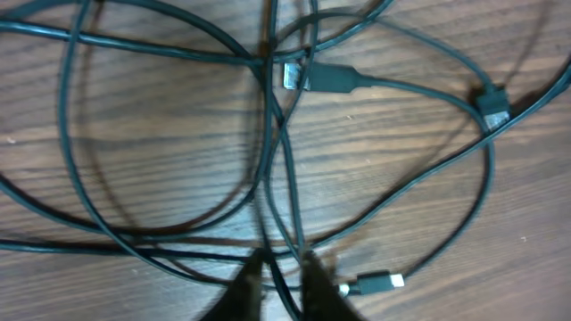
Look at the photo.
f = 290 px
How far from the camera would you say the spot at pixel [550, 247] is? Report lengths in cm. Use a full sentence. The distance from the camera to the spot at pixel [550, 247] is 24.4cm.
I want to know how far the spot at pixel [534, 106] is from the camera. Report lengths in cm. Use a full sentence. From where the picture was taken, the spot at pixel [534, 106] is about 18.2cm away.
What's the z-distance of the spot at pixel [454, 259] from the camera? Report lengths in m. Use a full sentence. The z-distance from the camera to the spot at pixel [454, 259] is 0.227m.
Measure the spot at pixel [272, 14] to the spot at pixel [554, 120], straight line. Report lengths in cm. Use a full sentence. The 3D distance between the spot at pixel [272, 14] and the spot at pixel [554, 120] comes to 20.2cm.
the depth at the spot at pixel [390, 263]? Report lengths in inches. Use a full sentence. In this image, the depth of the spot at pixel [390, 263] is roughly 8.5in.
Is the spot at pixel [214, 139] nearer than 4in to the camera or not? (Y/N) N
